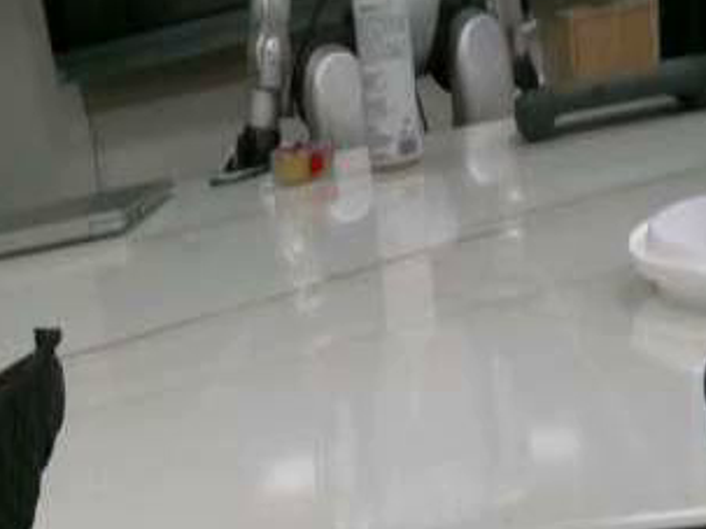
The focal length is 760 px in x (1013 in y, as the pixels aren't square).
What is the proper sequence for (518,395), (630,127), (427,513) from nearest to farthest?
(427,513) → (518,395) → (630,127)

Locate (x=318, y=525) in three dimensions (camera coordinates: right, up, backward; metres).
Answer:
(-0.013, -0.068, -0.256)

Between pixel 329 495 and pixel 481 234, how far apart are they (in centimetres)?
27.5

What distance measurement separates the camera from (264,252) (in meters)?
0.59

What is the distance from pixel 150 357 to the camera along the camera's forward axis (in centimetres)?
43.0

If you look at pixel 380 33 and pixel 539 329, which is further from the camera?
pixel 380 33

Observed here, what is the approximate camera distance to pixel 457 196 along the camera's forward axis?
628 mm

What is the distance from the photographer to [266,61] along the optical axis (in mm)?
1130

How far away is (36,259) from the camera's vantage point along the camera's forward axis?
0.73 m

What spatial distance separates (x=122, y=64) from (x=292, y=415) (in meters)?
2.41

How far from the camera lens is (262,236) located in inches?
24.77

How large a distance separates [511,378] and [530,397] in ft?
0.06

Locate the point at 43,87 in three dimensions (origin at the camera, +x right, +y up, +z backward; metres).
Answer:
(-1.136, 0.480, -2.726)

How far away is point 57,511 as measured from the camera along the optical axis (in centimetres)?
29.3

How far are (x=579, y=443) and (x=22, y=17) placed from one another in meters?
2.82

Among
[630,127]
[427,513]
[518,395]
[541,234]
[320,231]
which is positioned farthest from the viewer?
[630,127]

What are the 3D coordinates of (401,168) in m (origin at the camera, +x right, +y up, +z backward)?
(0.046, 0.069, -0.765)

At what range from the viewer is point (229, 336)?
43.8 centimetres

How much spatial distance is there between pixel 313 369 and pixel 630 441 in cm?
15.8

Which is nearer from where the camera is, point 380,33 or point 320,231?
point 320,231

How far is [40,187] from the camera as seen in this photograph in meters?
2.74

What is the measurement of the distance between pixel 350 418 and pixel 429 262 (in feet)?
0.59

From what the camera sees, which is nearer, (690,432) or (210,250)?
(690,432)
